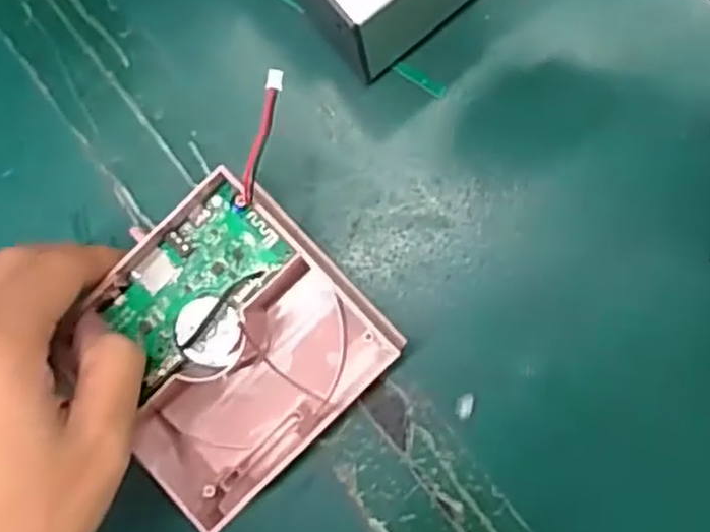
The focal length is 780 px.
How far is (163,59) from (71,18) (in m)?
0.047

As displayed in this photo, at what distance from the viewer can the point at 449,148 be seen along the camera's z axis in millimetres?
346

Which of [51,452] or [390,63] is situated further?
[390,63]

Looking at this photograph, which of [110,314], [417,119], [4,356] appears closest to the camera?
[4,356]

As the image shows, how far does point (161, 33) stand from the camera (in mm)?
356

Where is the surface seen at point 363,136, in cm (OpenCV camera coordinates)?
(0.3, -6.0, 35.0)

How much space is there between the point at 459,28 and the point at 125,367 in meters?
0.200

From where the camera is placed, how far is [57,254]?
0.281 meters

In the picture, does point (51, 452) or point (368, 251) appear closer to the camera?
point (51, 452)

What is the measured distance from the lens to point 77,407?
0.861ft

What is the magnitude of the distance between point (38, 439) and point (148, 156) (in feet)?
0.487

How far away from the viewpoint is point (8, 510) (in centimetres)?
24.0

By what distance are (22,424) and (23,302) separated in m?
0.039

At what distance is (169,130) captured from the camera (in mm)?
354

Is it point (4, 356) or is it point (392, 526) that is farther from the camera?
point (392, 526)

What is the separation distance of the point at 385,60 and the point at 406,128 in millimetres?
32

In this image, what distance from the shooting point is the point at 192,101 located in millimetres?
354

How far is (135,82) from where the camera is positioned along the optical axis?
354 mm

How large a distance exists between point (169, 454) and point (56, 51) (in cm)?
18.9

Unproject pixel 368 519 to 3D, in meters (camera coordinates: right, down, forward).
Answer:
(0.005, 0.106, 0.345)

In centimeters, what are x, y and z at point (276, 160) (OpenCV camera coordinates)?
(-3.6, -4.9, 35.0)

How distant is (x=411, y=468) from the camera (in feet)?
1.131

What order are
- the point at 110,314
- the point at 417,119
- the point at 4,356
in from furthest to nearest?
the point at 417,119 → the point at 110,314 → the point at 4,356
